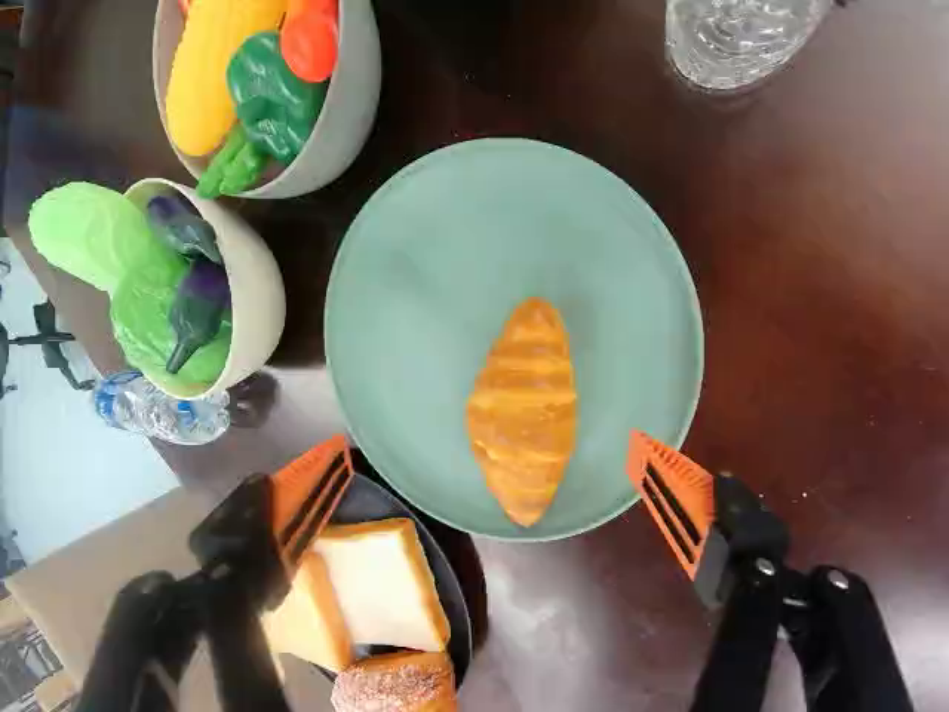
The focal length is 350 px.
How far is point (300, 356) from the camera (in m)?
0.309
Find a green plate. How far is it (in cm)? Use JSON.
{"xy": [402, 284], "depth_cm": 24.2}
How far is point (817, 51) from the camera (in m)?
0.151
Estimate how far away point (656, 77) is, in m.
0.177
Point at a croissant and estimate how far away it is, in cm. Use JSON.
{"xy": [521, 413], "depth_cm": 19.3}
